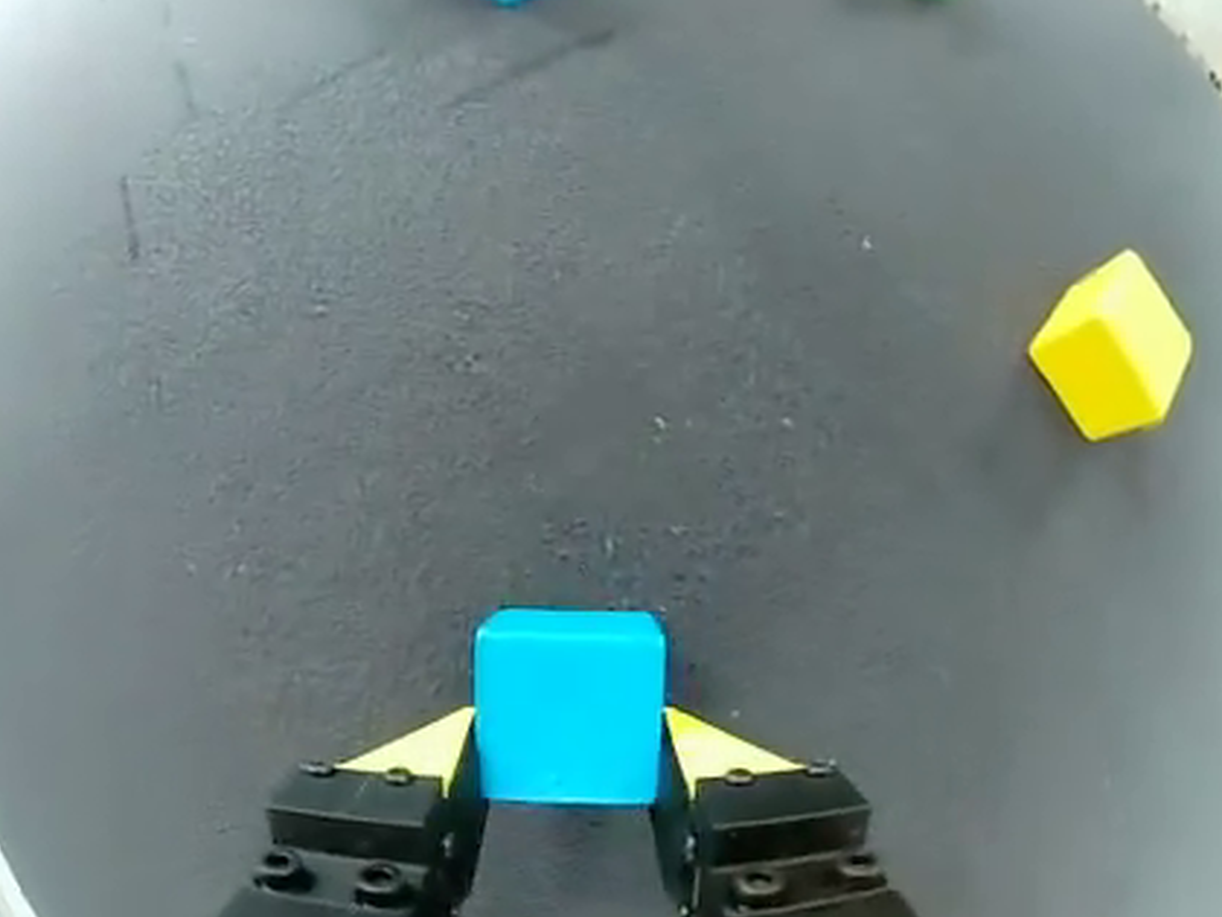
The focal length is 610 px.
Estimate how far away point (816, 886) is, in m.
0.057
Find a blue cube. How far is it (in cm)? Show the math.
Pixel: (568, 682)
Edges: (475, 707), (664, 707)
Size in the image = 664 − 475 = 189 px
True size ≈ 3.1 cm
Depth = focal length × true size ÷ size in the image = 610 × 3.1 ÷ 189 = 10.0 cm
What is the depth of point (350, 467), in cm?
12.9
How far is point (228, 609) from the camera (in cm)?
12.7
